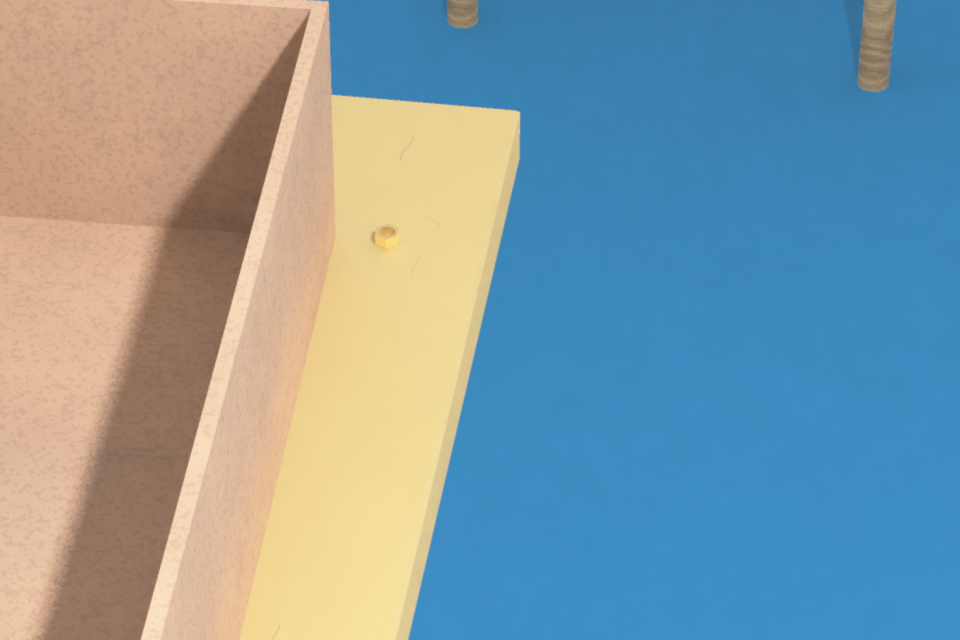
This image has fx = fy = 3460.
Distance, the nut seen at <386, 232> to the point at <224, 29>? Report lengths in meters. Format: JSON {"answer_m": 0.12}
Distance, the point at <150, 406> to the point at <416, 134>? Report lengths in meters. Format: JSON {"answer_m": 0.22}
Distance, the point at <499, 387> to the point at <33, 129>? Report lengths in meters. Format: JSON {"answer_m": 1.32}
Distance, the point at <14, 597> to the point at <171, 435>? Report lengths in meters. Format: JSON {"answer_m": 0.11}
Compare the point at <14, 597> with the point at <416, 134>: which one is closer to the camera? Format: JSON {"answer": "point at <14, 597>"}
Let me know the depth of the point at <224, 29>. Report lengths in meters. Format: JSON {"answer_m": 1.42}
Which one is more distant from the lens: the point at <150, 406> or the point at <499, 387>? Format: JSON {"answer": "point at <499, 387>"}
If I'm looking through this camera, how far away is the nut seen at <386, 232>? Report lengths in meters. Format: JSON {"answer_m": 1.48}
